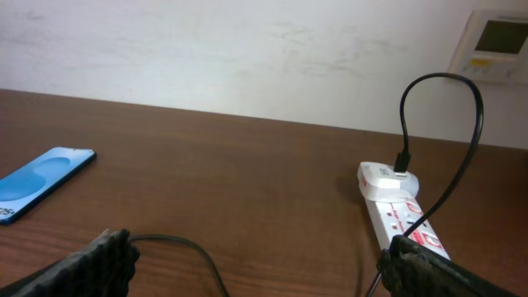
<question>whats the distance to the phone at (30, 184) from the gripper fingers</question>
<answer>39.9 centimeters</answer>
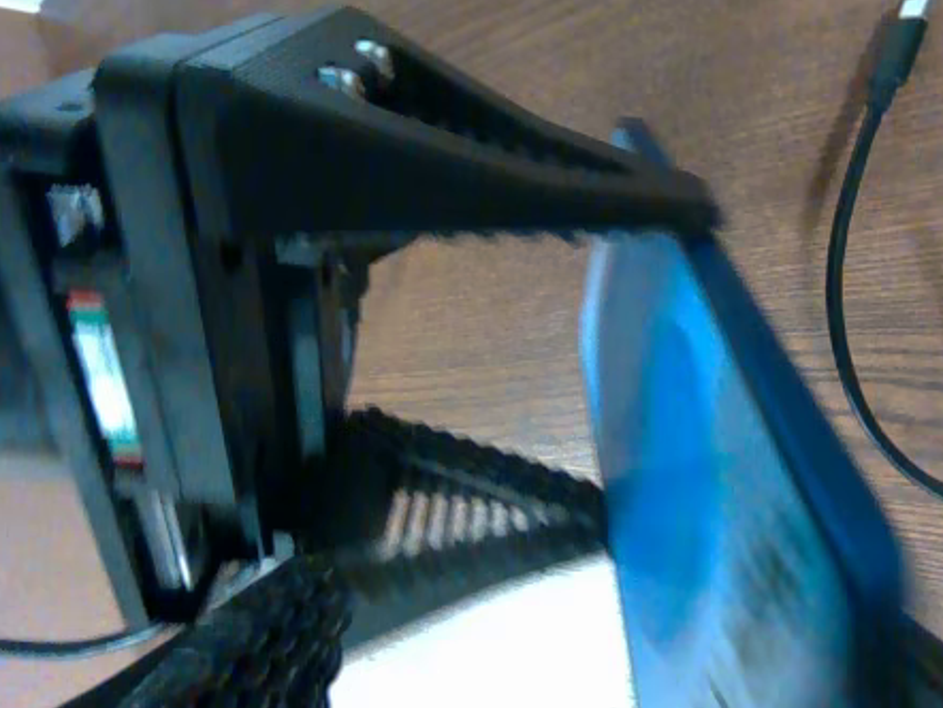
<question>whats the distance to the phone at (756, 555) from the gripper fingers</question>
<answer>2.7 centimeters</answer>
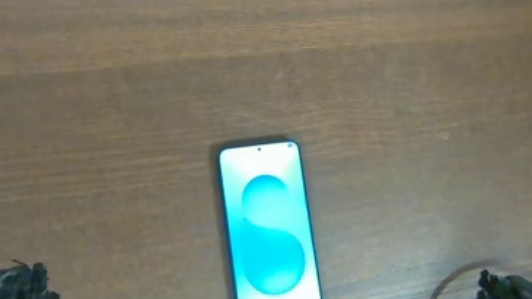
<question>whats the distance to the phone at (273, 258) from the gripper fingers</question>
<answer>32.2 centimeters</answer>
